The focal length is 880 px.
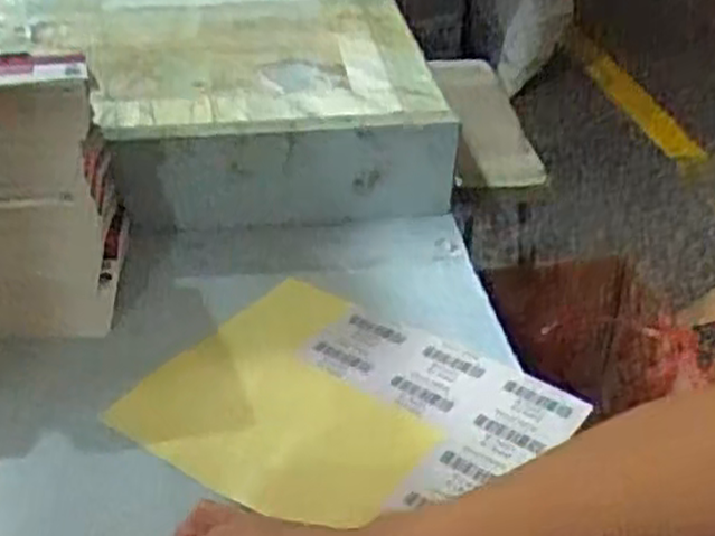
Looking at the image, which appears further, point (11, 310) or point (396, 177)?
point (396, 177)

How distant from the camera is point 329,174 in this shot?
717mm

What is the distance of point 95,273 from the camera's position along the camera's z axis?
1.918 feet

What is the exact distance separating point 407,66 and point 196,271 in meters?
0.29

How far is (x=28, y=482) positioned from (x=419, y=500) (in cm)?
22.5

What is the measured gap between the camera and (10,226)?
21.64 inches

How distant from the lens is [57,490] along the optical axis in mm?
482

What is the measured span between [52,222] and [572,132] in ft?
4.82

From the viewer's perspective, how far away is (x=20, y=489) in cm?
48.1

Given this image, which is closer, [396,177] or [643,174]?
[396,177]

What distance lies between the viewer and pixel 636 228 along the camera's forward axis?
80.88 inches

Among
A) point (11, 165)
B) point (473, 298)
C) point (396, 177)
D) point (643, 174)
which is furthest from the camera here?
point (643, 174)

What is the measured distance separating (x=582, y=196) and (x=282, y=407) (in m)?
1.53

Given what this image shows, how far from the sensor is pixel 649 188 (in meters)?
2.00

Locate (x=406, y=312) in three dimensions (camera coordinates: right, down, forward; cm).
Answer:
(3.4, 3.3, 64.1)

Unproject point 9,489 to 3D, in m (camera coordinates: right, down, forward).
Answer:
(-0.201, 0.128, 0.481)

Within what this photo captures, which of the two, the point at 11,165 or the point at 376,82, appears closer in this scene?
the point at 11,165

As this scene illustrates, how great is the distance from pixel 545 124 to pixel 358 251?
4.926 feet

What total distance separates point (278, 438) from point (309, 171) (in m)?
0.26

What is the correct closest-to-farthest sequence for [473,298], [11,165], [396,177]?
[11,165]
[473,298]
[396,177]

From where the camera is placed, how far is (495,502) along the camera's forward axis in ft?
1.20

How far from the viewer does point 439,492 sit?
495 mm

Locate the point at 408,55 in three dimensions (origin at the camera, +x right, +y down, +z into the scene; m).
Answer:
(0.045, -0.195, 0.851)
